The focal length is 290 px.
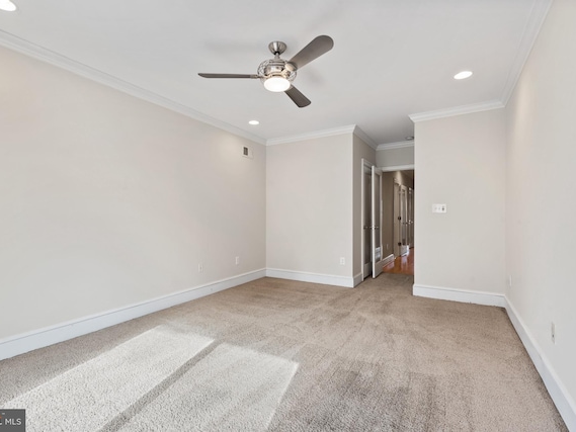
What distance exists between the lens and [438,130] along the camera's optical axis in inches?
157

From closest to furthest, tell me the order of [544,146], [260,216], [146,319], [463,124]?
[544,146] < [146,319] < [463,124] < [260,216]

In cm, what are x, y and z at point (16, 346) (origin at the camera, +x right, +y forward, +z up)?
(-220, 225, -106)

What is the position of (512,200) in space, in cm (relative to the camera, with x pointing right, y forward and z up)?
(242, 317, 16)

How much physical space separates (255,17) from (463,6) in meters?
1.41

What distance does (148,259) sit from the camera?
129 inches

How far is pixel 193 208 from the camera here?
3879 millimetres

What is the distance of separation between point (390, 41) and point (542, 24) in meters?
1.00

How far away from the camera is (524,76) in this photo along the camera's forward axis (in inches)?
104

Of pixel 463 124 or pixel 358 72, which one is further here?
pixel 463 124

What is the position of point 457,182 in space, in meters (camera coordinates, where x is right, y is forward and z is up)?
(2.24, 3.88, 0.44)

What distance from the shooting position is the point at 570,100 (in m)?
1.62

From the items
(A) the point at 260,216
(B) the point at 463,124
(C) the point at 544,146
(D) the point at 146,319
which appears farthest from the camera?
(A) the point at 260,216

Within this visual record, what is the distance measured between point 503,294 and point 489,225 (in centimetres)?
87

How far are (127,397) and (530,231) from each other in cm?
321

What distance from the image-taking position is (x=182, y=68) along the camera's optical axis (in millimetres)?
2723

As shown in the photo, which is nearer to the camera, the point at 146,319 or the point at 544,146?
the point at 544,146

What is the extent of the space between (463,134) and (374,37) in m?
2.27

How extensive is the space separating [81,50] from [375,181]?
15.2 ft

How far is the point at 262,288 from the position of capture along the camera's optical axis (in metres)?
4.48

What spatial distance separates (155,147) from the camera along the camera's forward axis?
3375mm

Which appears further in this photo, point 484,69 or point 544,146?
point 484,69

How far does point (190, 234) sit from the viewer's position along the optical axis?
3.84 meters
